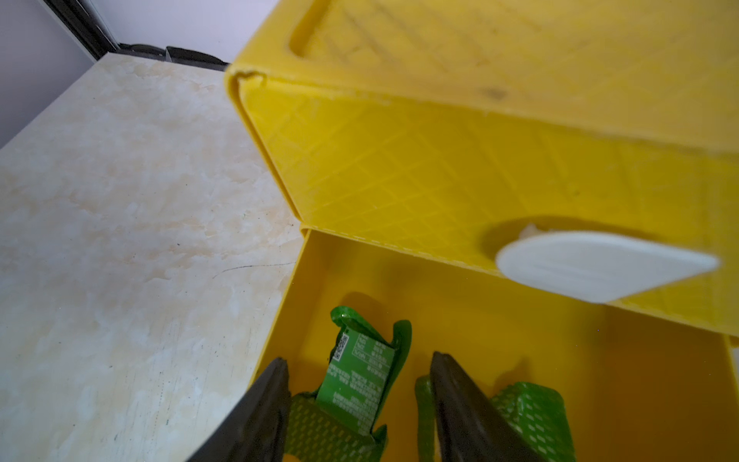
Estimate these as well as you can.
> How much distance separates the camera from the green cookie seen at <360, 384>?
1: 29 cm 2: 14 cm
2
> Now determine: the spot at <277, 139> or the spot at <460, 352>, which is farther from the camera?
1: the spot at <277, 139> 2: the spot at <460, 352>
2
> Now find how far the green cookie seen at <360, 384> is from the spot at <277, 139>.
1: 6 cm 2: 53 cm 3: 26 cm 4: 12 cm
4
> How far back from the lens is the spot at <624, 285>?
1: 4 cm 2: 13 cm 3: 7 cm 4: 2 cm
3
> Roughly how far is the spot at <612, 229> from the spot at <338, 168> in the actual scene?
1: 12 cm 2: 7 cm
2
> does the camera sit more than 10 cm from the spot at <488, 407>
1: No 2: Yes
1
